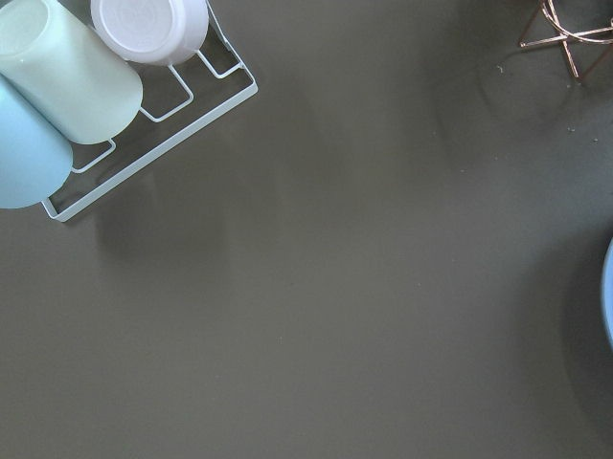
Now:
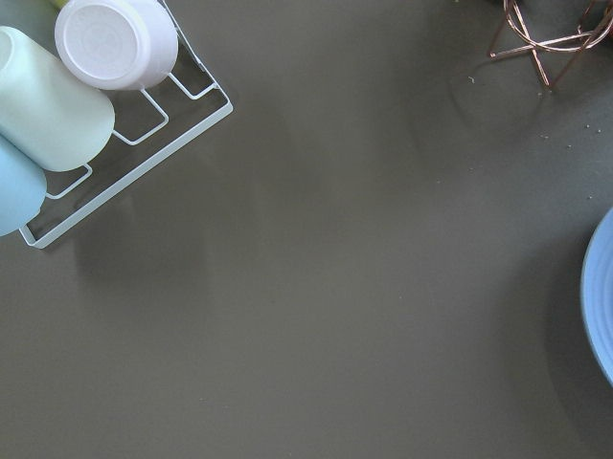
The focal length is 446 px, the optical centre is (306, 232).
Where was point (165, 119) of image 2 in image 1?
[190, 96]
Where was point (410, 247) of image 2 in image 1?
[431, 235]
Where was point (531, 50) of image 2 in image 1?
[562, 41]
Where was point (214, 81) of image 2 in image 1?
[239, 61]
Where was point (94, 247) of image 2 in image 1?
[115, 222]
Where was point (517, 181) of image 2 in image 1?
[542, 173]
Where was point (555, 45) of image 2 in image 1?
[586, 36]
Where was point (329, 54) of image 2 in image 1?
[356, 37]
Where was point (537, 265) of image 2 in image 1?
[559, 258]
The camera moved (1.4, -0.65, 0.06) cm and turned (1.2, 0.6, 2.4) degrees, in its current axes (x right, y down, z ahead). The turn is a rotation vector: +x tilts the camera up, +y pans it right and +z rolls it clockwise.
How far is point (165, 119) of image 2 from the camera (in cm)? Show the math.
Same point in image 1: (190, 96)
Lens distortion: small
With the camera's turn undone = (190, 96) rotated by (-1.2, -0.6, -2.4) degrees = (180, 111)
Shift in x = 180 − 165 = 15 px
Pixels from centre = 180 − 306 = -126 px
Depth = (focal length × move right − pixels from centre × move ahead) ÷ shift = (446 × 1.4 − (-126) × 0.06) ÷ 15 = (624.4 − (-7.56)) ÷ 15 = 631.96 ÷ 15 = 42.1 cm
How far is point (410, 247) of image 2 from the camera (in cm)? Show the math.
Same point in image 1: (431, 235)
Lens distortion: small
With the camera's turn undone = (431, 235) rotated by (-1.2, -0.6, -2.4) degrees = (426, 239)
Shift in x = 426 − 410 = 16 px
Pixels from centre = 426 − 306 = 120 px
Depth = (focal length × move right − pixels from centre × move ahead) ÷ shift = (446 × 1.4 − 120 × 0.06) ÷ 16 = (624.4 − 7.2) ÷ 16 = 617.2 ÷ 16 = 38.6 cm
